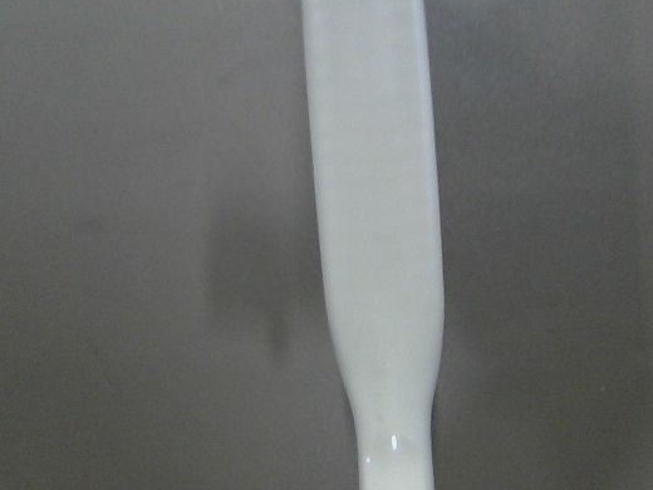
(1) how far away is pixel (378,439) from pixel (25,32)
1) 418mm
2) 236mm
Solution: 2
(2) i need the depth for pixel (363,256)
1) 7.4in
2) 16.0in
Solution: 1
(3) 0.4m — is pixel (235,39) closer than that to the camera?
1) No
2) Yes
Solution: 2
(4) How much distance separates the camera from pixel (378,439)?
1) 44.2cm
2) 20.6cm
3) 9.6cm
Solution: 2
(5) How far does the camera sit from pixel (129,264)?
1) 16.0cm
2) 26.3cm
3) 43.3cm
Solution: 2
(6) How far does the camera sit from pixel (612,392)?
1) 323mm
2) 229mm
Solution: 2
